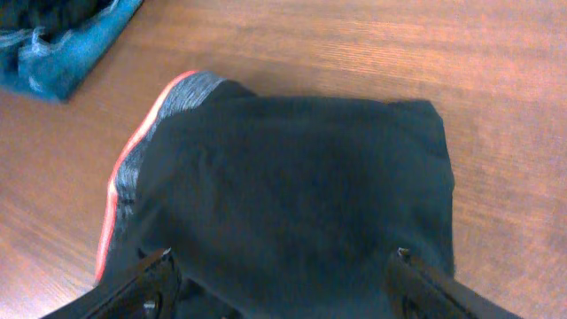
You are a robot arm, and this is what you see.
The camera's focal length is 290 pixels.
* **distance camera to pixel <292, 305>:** 17 cm
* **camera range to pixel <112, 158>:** 32 cm
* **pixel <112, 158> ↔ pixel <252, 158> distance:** 20 cm
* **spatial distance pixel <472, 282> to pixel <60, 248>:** 37 cm
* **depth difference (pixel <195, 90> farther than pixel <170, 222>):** 4 cm
